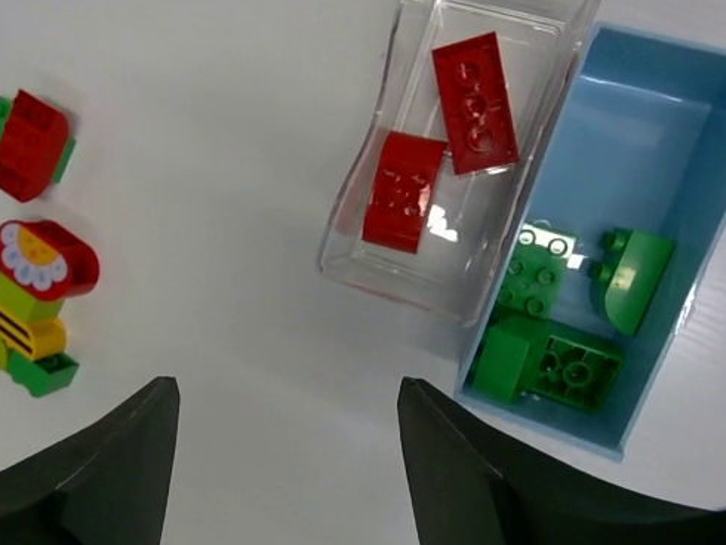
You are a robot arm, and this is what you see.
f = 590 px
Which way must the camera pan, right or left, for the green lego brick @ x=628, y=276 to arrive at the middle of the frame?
right
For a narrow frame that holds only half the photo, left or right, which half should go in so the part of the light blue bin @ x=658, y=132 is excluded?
left
